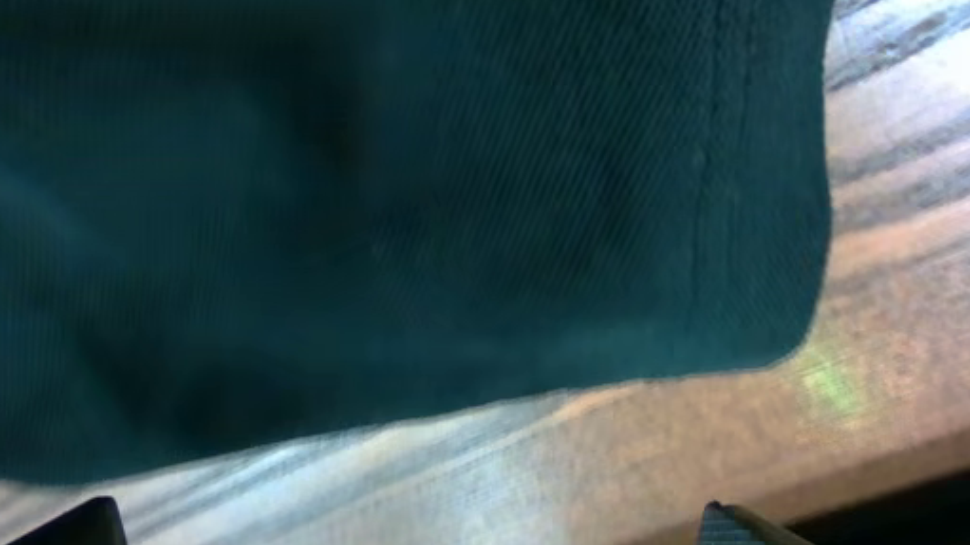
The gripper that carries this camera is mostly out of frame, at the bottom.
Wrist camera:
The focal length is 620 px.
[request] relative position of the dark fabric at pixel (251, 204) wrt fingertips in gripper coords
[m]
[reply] Left by 0.028 m, up by 0.044 m and forward by 0.025 m
